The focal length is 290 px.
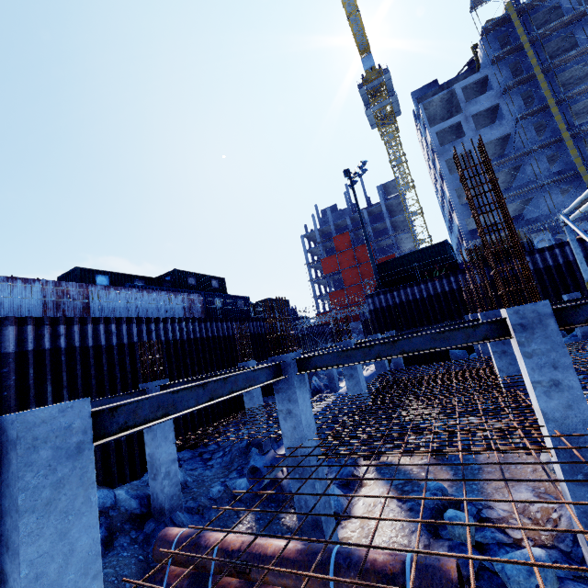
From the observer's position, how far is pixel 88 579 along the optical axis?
8.91 feet

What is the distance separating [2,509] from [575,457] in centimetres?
722

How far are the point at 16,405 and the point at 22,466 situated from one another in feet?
33.8

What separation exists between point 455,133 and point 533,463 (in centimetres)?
4614

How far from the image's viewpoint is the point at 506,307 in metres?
5.39

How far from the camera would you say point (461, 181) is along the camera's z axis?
6.02 metres

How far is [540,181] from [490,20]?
20.1m

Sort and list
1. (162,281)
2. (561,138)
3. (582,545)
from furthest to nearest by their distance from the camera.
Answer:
1. (561,138)
2. (162,281)
3. (582,545)

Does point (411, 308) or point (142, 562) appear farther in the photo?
point (411, 308)

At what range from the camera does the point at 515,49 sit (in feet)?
108

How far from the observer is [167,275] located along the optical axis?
24.3 metres

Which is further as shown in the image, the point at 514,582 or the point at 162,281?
the point at 162,281

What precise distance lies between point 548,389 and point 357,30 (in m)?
65.8

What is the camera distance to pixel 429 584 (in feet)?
14.3

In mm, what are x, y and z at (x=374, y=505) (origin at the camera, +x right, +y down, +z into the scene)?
(2200, 5796, 8047)

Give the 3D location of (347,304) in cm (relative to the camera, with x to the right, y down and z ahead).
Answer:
(1160, 228, 6344)

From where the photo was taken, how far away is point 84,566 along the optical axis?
271cm

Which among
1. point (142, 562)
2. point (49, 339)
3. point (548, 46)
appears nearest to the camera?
point (142, 562)

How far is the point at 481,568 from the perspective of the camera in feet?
17.7

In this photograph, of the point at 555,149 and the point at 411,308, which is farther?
the point at 555,149

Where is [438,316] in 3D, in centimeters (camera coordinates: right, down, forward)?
(1043, 162, 2119)

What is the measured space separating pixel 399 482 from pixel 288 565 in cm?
470

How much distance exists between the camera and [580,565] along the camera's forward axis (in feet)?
16.5
